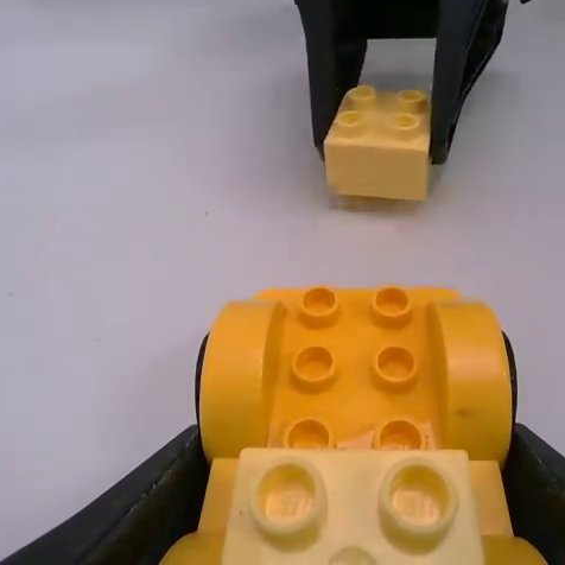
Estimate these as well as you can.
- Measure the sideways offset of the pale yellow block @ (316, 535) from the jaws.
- Just about 0.4 cm left.
